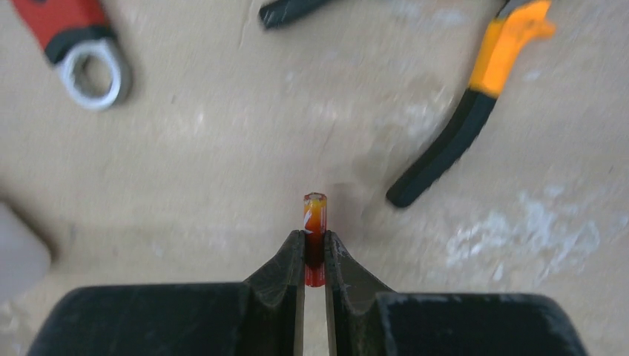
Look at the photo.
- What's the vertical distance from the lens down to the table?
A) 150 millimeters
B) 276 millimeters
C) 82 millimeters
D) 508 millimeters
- A
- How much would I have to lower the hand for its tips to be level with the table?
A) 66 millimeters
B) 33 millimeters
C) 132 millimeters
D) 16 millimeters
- D
